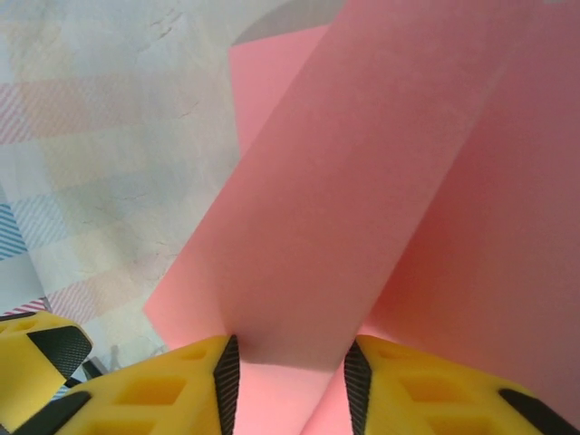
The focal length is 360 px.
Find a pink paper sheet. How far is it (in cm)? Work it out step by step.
Position in the image: (293, 253)
Endpoints: (265, 125), (421, 215)
Size in the image = √((421 − 265)² + (215 − 125)²) = 180 px
Actual size ≈ 4.0 cm
Distance = focal length × actual size ÷ size in the image = 360 × 4.0 ÷ 180 = 8.0 cm
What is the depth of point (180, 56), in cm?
11.9
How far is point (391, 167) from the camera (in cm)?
7.0
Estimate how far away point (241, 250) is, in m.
0.092
